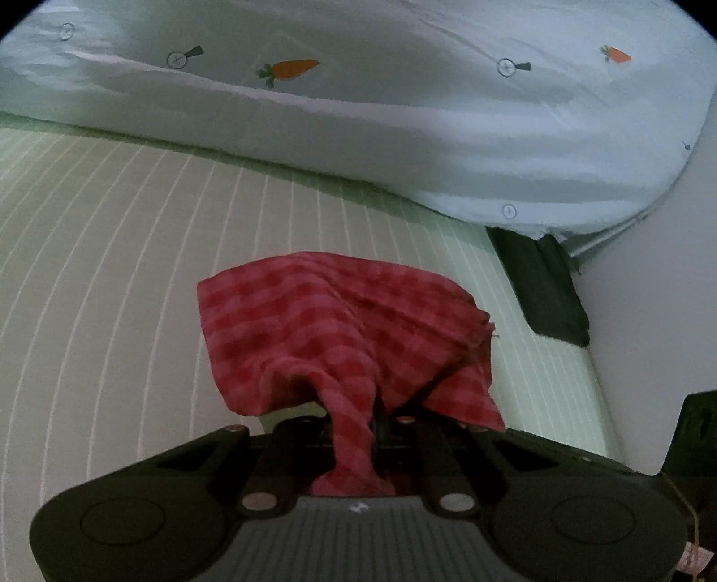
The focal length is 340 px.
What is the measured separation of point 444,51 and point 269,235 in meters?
0.317

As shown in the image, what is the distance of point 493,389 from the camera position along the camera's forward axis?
15.88 inches

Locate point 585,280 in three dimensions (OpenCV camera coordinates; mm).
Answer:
(521, -107, 642)

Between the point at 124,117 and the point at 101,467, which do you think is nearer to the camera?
the point at 101,467

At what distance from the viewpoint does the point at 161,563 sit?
0.038 m

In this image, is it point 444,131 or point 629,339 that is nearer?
point 444,131

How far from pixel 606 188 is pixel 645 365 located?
0.352 m

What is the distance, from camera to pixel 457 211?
57.3 cm

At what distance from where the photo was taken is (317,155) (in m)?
0.429

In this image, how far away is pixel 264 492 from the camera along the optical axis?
6.2cm

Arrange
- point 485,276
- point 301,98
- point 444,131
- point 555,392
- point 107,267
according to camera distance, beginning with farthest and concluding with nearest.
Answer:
point 485,276, point 555,392, point 444,131, point 301,98, point 107,267

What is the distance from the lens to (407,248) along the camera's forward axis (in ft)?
1.591

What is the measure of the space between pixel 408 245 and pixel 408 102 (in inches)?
8.41

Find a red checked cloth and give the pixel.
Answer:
[341,323]

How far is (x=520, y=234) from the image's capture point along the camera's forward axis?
0.634 m

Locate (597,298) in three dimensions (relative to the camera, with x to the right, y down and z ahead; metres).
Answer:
(0.528, -0.061, 0.606)

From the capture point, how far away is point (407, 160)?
0.446m

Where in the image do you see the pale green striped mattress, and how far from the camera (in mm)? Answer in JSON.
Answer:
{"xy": [112, 269], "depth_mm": 246}

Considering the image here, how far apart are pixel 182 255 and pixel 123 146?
0.238 m
